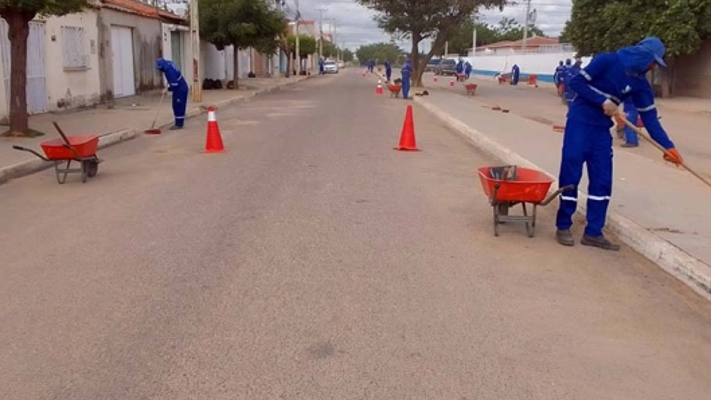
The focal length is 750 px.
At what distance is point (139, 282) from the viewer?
5.65 m

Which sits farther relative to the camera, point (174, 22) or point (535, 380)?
point (174, 22)

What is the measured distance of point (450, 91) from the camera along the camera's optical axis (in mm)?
37867

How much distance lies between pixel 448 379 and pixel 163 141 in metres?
12.1

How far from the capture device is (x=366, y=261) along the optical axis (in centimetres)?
628

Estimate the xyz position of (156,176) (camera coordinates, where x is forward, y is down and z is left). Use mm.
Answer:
(10585, -330, 2789)

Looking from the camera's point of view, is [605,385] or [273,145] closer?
[605,385]

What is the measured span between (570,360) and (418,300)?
4.24ft

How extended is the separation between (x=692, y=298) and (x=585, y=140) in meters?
1.77

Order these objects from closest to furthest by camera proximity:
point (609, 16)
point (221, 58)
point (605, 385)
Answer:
point (605, 385), point (609, 16), point (221, 58)

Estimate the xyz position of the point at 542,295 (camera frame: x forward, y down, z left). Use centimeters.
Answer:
(547, 70, -136)

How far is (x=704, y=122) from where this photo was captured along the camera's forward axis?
70.6ft

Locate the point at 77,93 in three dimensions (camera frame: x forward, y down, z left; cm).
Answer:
(2153, -305, 793)

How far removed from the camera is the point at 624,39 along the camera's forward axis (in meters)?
29.5

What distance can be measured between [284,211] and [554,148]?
6.91 m

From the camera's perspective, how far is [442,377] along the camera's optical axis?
13.4ft

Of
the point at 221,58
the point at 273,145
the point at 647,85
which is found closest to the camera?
the point at 647,85

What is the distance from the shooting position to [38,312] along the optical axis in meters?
5.05

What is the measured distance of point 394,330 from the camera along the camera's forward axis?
15.5 ft

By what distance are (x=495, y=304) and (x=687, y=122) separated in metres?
18.5

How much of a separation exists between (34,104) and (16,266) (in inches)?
554

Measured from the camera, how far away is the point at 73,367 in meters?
4.18
